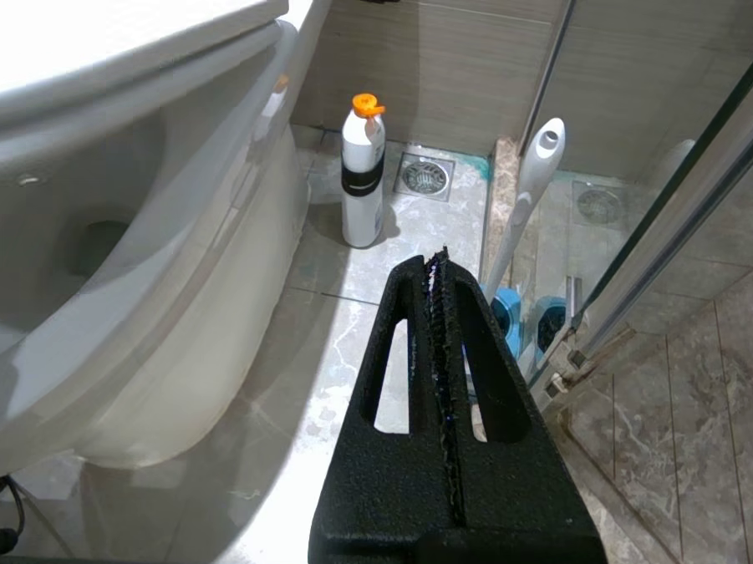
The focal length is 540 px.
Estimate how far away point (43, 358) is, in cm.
34.2
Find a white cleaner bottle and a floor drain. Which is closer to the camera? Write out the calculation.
White cleaner bottle: at (363, 170), depth ~ 75.1 cm
Floor drain: at (427, 176), depth ~ 99.2 cm
Comparison: 75.1 < 99.2
Closer to the camera: white cleaner bottle
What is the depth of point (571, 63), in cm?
78.3
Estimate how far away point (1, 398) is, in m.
0.327
